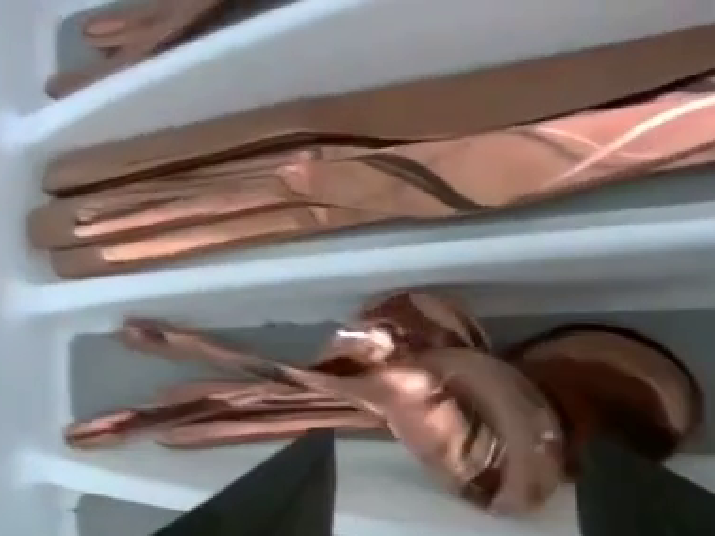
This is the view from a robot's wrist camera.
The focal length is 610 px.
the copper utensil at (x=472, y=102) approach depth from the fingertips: 7.0 centimetres
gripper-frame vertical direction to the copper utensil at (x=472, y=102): up
